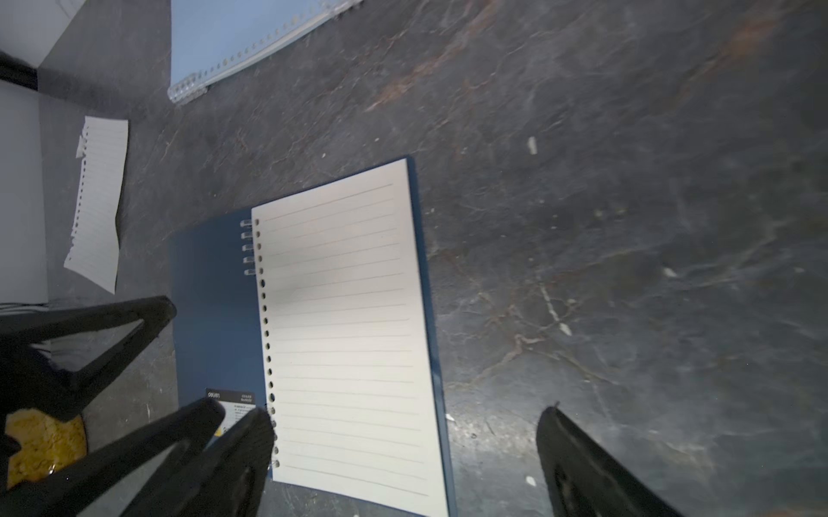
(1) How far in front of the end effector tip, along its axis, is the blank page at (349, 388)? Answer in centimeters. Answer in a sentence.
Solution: Along the gripper's pointing direction, the blank page at (349, 388) lies ahead of the fingertips by 8.1 centimeters.
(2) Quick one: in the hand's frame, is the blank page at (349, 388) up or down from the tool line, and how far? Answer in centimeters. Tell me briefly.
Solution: Shift 8.1 centimeters down.
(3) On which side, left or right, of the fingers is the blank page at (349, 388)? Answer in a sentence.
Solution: To reach the blank page at (349, 388), the hand has to go left.
